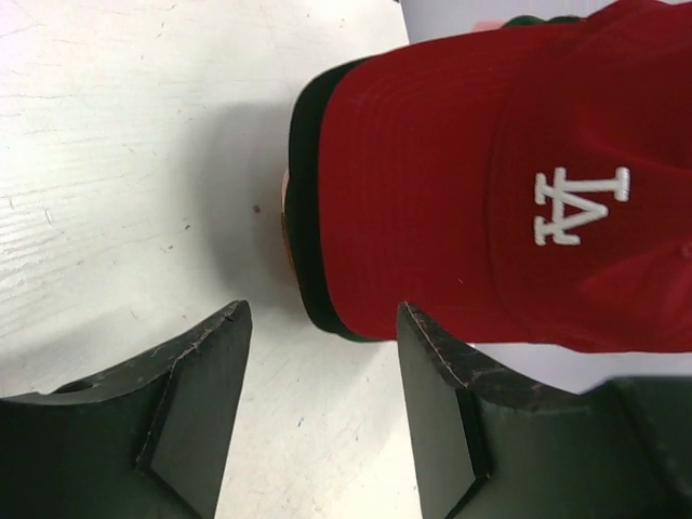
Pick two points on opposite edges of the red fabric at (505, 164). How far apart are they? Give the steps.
Real size ≈ 14.6 cm
Opposite edges: (505, 29), (505, 341)
Size in pixels = 341 - 29 = 312 px
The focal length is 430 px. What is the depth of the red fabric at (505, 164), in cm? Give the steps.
Distance from the camera = focal length * real size / size in pixels = 430 * 14.6 / 312 = 20.1 cm
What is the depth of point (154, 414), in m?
0.07
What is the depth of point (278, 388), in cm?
26.4
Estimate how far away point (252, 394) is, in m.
0.24
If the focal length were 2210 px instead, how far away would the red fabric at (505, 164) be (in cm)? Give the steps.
Distance from the camera = focal length * real size / size in pixels = 2210 * 14.6 / 312 = 103.4 cm
